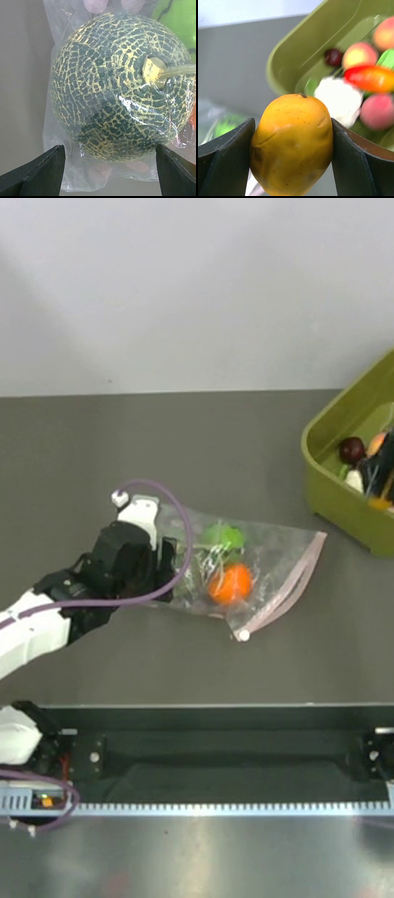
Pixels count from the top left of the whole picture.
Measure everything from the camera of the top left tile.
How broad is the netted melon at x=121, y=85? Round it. 10 cm
